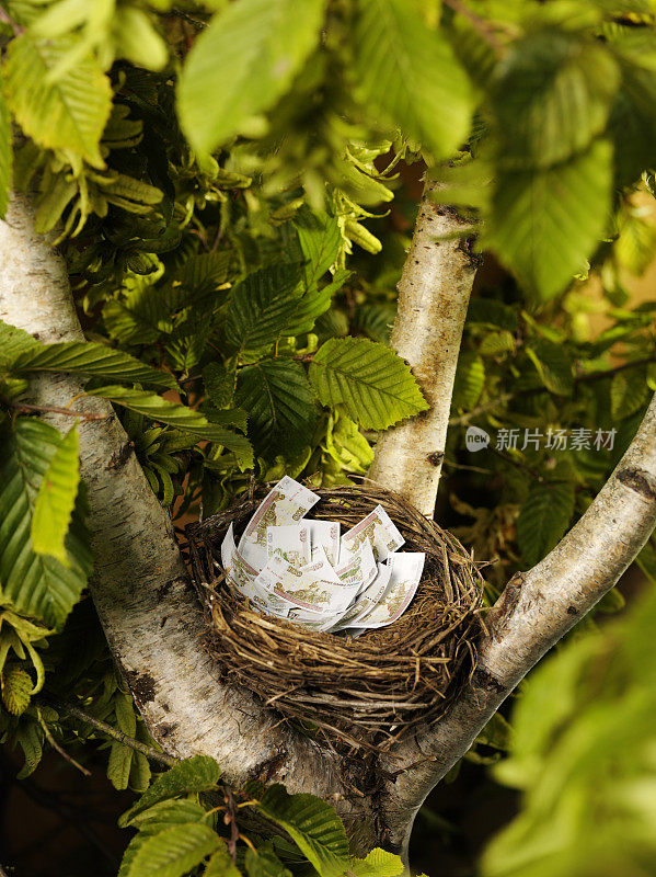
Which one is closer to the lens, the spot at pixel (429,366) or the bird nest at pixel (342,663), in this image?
The bird nest at pixel (342,663)
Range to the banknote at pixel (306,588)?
60.6cm
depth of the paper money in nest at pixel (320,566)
61.0cm
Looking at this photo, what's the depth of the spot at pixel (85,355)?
40.2cm
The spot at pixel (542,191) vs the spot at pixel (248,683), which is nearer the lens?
The spot at pixel (542,191)
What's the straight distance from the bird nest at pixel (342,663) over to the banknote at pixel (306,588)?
12.3cm
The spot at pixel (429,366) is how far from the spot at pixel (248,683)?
23.2cm
